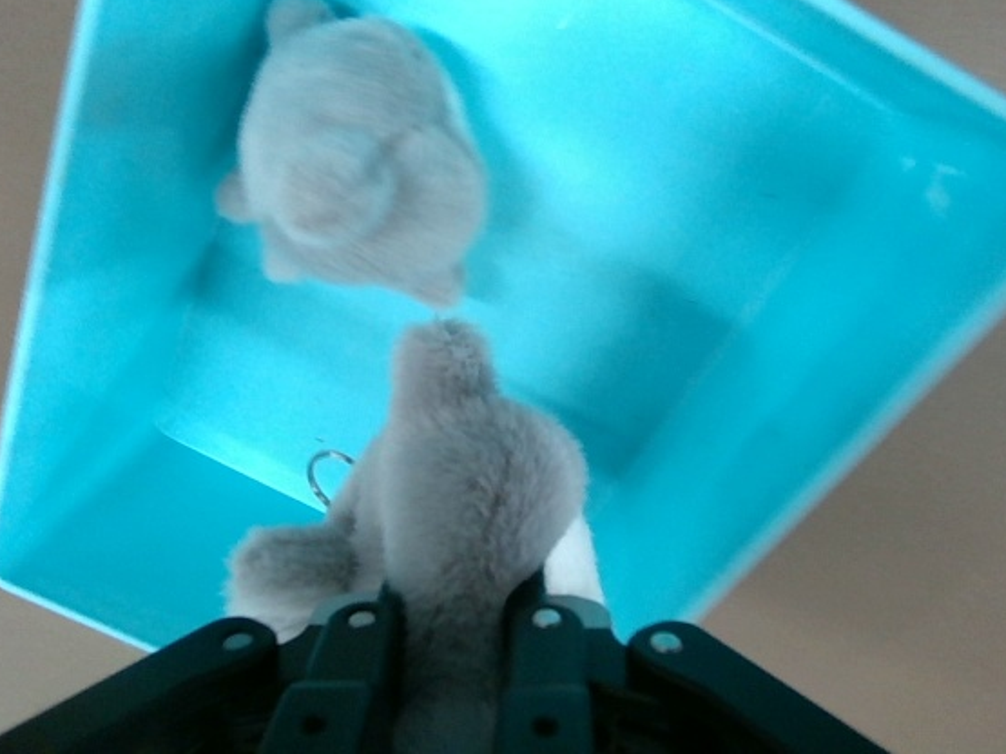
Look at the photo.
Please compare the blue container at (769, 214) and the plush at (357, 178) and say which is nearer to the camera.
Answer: The plush.
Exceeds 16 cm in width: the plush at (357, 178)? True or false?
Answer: False.
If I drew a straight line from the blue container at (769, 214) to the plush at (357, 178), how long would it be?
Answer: About 16.5 cm.
